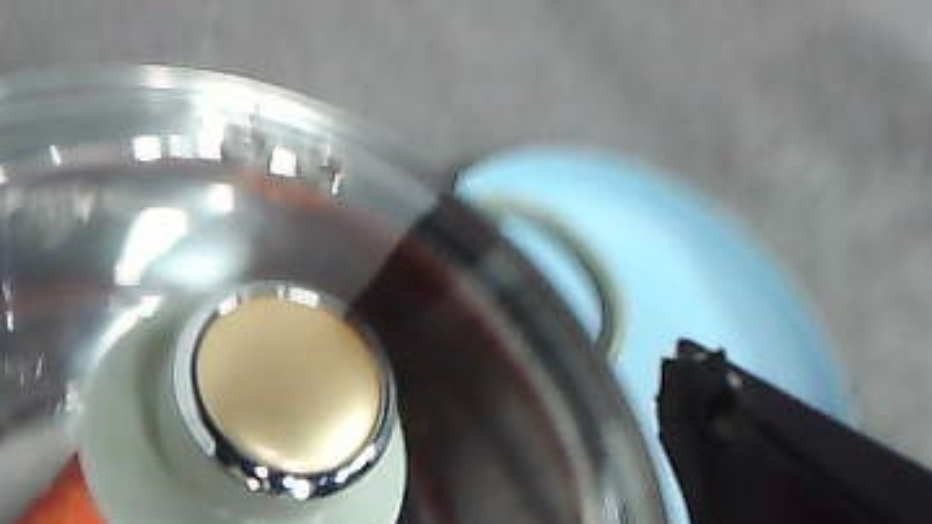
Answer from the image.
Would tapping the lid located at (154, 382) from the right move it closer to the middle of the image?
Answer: no
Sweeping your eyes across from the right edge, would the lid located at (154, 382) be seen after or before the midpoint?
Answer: after
